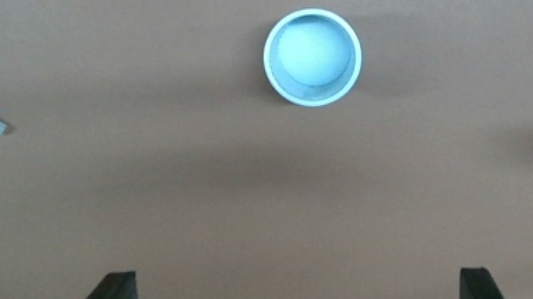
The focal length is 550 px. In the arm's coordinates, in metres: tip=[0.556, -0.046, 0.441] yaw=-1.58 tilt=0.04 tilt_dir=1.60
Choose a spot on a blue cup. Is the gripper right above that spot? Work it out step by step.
Blue cup: pixel (311, 57)
Spot straight below the gripper: (333, 102)
Error right in the picture: about -0.027 m
Error up in the picture: about 0.035 m
Picture right, in the arm's axes = (cos(yaw), sin(yaw)) = (cos(-1.58), sin(-1.58)) = (-0.009, -1.000)
Picture up, in the arm's axes = (-sin(yaw), cos(yaw)) = (1.000, -0.009)
Move = error right * picture right + error up * picture up = -0.027 * (-0.009, -1.000) + 0.035 * (1.000, -0.009) = (0.035, 0.027) m
New position = tip + move = (0.556, -0.046) + (0.035, 0.027) = (0.591, -0.019) m
Length of the move = sqrt(0.035^2 + 0.027^2) = 0.044 m
Lined up (within 0.02 m)? 0.044 >= 0.02, so no
